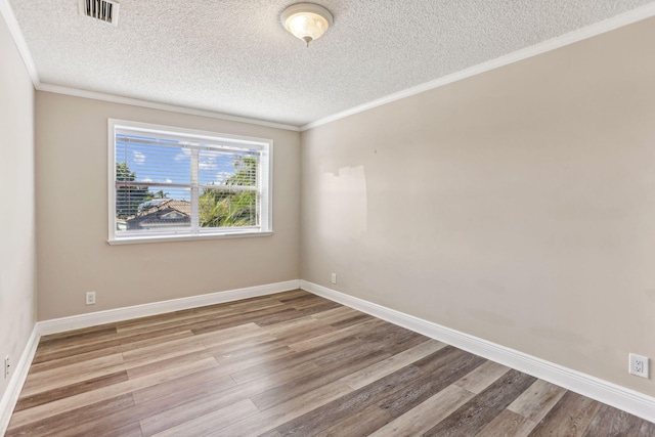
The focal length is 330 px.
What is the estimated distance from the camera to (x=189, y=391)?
7.35 feet

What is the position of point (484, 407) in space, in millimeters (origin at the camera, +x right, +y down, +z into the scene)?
(987, 1189, 2078)

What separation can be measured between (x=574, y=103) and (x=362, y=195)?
7.02 ft

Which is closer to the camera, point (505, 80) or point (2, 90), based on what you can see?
point (2, 90)

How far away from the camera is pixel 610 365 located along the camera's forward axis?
2.11 m

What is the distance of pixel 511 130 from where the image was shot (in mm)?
2557

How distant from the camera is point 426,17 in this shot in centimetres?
204

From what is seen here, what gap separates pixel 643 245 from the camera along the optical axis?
1.98 m

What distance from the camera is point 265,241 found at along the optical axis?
181 inches

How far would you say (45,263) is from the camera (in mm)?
3158

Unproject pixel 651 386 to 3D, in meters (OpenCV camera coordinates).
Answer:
(1.92, 1.00, 1.96)

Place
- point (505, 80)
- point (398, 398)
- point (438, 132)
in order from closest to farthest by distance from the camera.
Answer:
1. point (398, 398)
2. point (505, 80)
3. point (438, 132)

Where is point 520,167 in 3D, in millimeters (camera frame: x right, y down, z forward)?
(1463, -388, 2510)

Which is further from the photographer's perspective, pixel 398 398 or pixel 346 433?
pixel 398 398

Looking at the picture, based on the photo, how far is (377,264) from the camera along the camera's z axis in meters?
3.73

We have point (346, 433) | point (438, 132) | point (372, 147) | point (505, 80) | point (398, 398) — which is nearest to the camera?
point (346, 433)

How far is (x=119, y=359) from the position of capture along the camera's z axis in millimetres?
2680

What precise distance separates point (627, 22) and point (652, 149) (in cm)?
80

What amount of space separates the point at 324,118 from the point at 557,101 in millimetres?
2656

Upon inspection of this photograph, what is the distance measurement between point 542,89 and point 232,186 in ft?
11.5

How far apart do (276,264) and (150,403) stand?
269 cm

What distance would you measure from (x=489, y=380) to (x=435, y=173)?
1754 millimetres

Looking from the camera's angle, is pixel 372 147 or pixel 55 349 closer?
pixel 55 349
